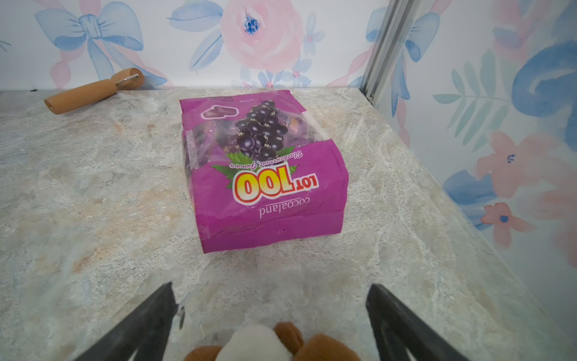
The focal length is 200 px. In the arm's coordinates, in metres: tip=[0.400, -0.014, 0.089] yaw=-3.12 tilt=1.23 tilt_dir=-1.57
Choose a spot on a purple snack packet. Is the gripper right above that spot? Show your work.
Purple snack packet: pixel (267, 174)
Going straight down, the gripper lands at: (270, 331)
Error right in the picture ~ -0.007 m
Error up in the picture ~ 0.092 m
Picture right, in the arm's axes = (cos(yaw), sin(yaw)) = (cos(-3.12), sin(-3.12)) = (-1.000, -0.022)
Picture up, in the arm's axes = (-sin(yaw), cos(yaw)) = (0.022, -1.000)
Move = error right * picture right + error up * picture up = -0.007 * (-1.000, -0.022) + 0.092 * (0.022, -1.000) = (0.009, -0.092) m
Goal = tip + move = (0.400, -0.014) + (0.009, -0.092) = (0.409, -0.106) m
Distance to move = sqrt(0.009**2 + (-0.092)**2) = 0.092 m
Lined up (within 0.02 m)? 0.092 >= 0.02, so no
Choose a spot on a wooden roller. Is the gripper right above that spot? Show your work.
Wooden roller: pixel (127, 79)
Going straight down, the gripper lands at: (270, 331)
Error right in the picture ~ -0.248 m
Error up in the picture ~ 0.317 m
Picture right, in the arm's axes = (cos(yaw), sin(yaw)) = (cos(-3.12), sin(-3.12)) = (-1.000, -0.022)
Picture up, in the arm's axes = (-sin(yaw), cos(yaw)) = (0.022, -1.000)
Move = error right * picture right + error up * picture up = -0.248 * (-1.000, -0.022) + 0.317 * (0.022, -1.000) = (0.255, -0.312) m
Goal = tip + move = (0.400, -0.014) + (0.255, -0.312) = (0.655, -0.326) m
Distance to move = sqrt(0.255**2 + (-0.312)**2) = 0.403 m
Lined up (within 0.02 m)? 0.403 >= 0.02, so no
